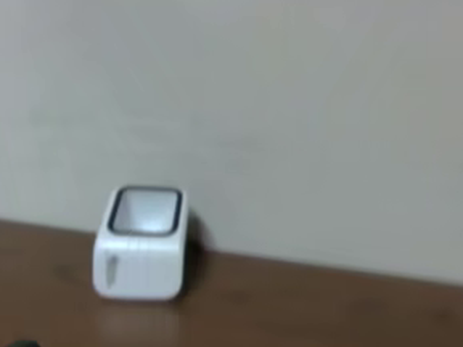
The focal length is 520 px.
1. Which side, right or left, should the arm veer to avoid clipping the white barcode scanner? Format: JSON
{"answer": "right"}
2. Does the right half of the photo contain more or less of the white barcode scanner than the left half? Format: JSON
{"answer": "less"}
